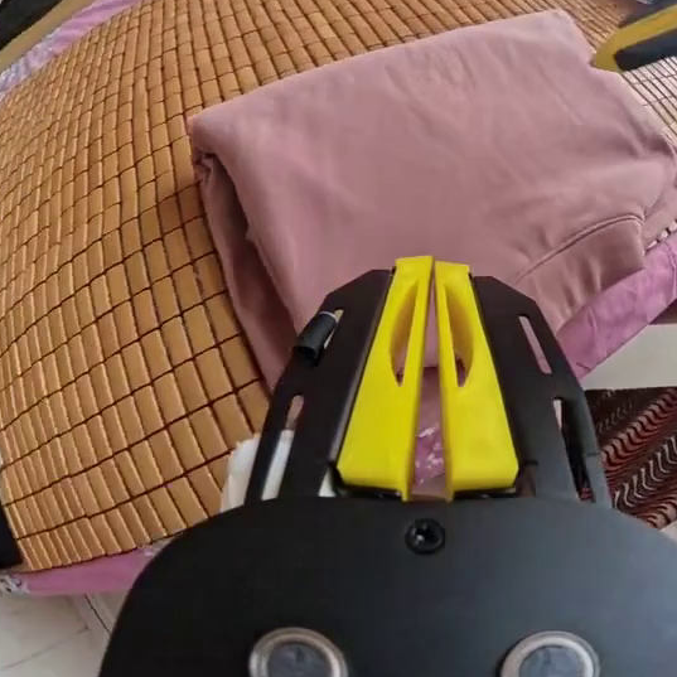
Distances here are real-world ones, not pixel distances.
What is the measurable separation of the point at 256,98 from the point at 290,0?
0.958 feet

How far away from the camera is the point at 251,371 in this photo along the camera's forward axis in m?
0.26

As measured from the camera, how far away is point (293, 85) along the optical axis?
0.24m

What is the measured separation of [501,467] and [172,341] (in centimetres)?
27.1

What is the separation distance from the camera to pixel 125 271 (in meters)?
0.30

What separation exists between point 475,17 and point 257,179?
0.37m

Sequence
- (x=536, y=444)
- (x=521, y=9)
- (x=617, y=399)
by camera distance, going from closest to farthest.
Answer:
1. (x=536, y=444)
2. (x=521, y=9)
3. (x=617, y=399)

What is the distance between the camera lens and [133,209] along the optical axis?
1.012 ft

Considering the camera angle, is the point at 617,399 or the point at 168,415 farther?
the point at 617,399

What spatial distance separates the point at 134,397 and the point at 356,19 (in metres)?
0.47

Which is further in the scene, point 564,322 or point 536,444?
point 564,322

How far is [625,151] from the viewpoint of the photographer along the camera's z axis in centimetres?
21.8

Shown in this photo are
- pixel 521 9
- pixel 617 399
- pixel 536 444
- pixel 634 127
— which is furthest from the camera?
pixel 617 399

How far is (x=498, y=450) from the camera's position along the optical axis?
65 mm

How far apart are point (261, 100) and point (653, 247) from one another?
0.36m

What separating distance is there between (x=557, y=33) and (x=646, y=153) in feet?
0.54

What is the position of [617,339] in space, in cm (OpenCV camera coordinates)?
(23.1, 1.2, 23.8)

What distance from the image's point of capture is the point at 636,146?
8.51 inches

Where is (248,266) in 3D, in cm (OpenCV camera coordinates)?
(-6.8, -5.1, 26.3)

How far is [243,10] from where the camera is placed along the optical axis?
35.7 cm

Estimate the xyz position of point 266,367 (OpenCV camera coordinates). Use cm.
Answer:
(-5.1, 2.1, 25.5)

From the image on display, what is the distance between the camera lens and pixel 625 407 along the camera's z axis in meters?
0.40
